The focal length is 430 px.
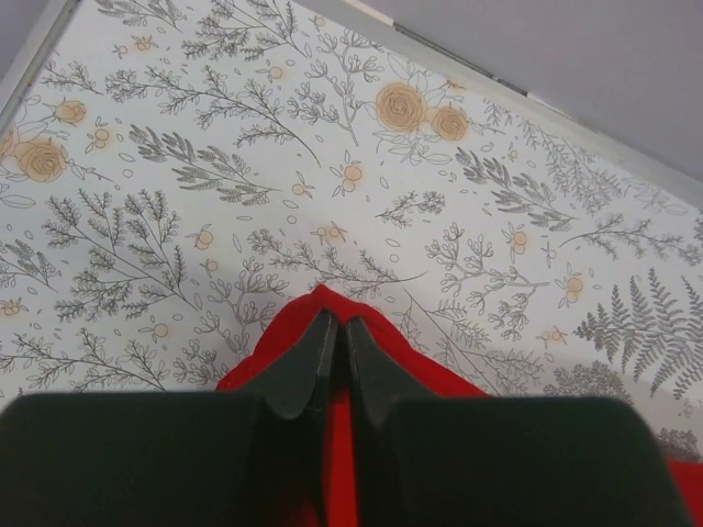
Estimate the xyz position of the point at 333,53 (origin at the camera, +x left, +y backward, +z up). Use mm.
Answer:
(7, -327, 163)

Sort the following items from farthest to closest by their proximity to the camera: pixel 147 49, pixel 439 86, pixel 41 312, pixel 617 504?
pixel 439 86 → pixel 147 49 → pixel 41 312 → pixel 617 504

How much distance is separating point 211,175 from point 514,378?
268mm

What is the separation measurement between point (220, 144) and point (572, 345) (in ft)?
1.002

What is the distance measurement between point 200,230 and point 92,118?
0.108 meters

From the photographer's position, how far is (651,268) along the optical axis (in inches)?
13.69

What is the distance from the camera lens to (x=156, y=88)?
30.5 cm

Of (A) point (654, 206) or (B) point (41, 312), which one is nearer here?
(B) point (41, 312)

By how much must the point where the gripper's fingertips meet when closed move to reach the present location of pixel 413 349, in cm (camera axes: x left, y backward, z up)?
(-5.0, -14.9, -3.9)

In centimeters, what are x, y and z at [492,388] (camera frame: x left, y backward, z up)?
(-11.1, -31.9, -8.9)

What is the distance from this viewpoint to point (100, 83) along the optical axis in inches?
11.79

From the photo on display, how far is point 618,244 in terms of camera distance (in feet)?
1.134

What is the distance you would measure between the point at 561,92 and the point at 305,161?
0.721 ft

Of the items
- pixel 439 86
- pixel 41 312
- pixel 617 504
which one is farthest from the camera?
pixel 439 86

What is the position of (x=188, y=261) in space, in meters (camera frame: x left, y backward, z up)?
(0.106, -0.296, 0.004)

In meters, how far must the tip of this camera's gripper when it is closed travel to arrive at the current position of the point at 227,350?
0.169

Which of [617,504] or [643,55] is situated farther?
[643,55]

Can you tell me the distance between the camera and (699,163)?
1.179ft

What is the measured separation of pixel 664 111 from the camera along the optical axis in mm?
325

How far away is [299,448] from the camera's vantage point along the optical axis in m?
0.049

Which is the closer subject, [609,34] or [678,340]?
[609,34]

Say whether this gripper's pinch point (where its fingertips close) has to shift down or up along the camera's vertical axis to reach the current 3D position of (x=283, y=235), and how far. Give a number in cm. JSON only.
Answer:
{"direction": "up", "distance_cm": 4.1}

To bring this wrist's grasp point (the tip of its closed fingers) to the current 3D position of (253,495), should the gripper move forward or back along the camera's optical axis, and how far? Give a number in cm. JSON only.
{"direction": "back", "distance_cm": 11.7}

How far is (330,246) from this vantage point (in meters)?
0.312

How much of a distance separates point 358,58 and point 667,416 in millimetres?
371

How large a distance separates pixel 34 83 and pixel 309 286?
0.236 meters

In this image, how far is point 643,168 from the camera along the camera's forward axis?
1.178 feet
